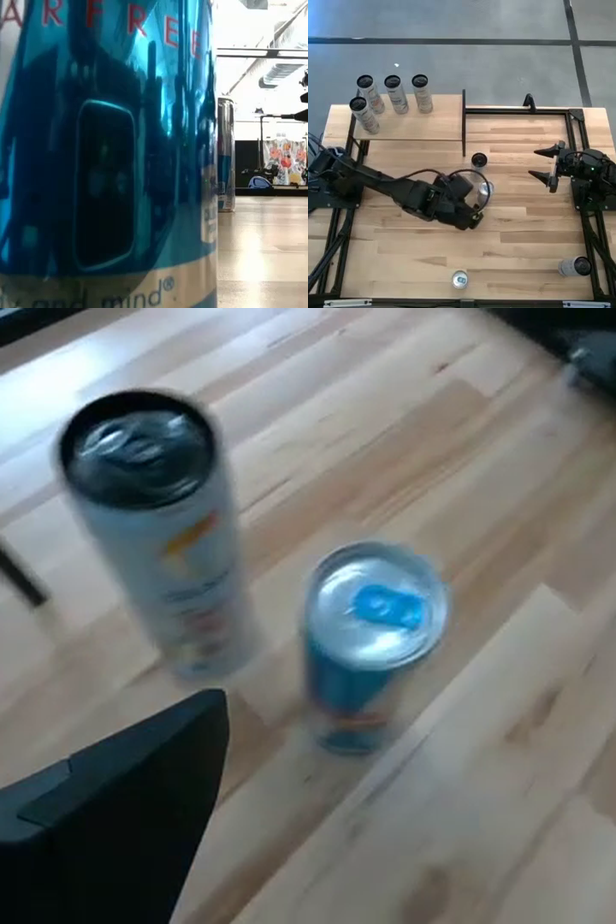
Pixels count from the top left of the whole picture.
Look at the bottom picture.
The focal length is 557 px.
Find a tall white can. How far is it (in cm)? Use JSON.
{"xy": [156, 531], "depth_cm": 18.9}
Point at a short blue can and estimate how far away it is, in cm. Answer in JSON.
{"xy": [372, 651], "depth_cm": 19.5}
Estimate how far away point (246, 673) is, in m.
0.32
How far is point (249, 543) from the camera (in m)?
0.36
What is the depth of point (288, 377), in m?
0.43
